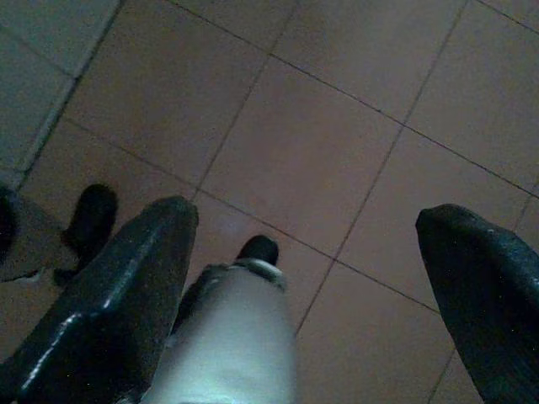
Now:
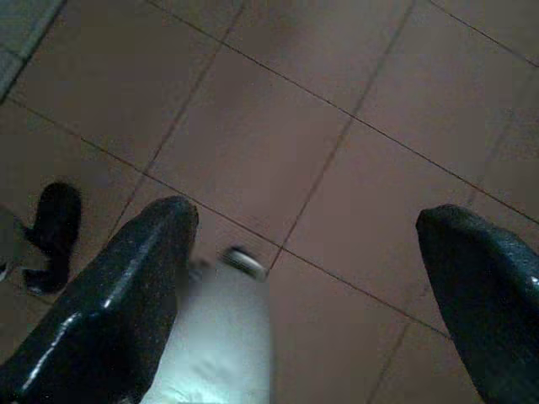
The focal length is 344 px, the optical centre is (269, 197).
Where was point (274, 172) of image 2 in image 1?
[325, 184]
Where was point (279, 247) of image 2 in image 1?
[331, 259]
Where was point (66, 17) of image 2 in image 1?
[117, 36]
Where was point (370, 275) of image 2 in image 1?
[424, 286]
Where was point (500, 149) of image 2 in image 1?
out of view
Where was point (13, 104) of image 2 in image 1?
[67, 123]
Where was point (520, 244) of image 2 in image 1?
on the gripper
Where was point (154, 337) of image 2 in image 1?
on the gripper
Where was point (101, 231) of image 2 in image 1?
hidden
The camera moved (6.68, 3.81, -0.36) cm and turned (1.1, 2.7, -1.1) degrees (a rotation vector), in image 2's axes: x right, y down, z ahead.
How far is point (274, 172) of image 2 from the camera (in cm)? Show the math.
In image 1: (325, 184)
Lens distortion: small
Corrected for the turn = (325, 184) rotated by (-1.1, -2.7, 1.1) degrees = (309, 192)
Disparity in x = 309 - 274 = 35 px
Pixels from centre = 309 - 269 = 40 px
Depth = (focal length * move right - pixels from centre * move ahead) / disparity = (344 * 6.68 - 40 * (-0.36)) / 35 = (2297.92 - (-14.4)) / 35 = 2312.32 / 35 = 66.1 cm
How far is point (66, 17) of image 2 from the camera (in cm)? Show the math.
In image 1: (117, 36)
Lens distortion: small
Corrected for the turn = (117, 36) rotated by (-1.1, -2.7, 1.1) degrees = (102, 37)
Disparity in x = 102 - 66 = 36 px
Pixels from centre = 102 - 269 = -167 px
Depth = (focal length * move right - pixels from centre * move ahead) / disparity = (344 * 6.68 - (-167) * (-0.36)) / 36 = (2297.92 - 60.12) / 36 = 2237.8 / 36 = 62.2 cm
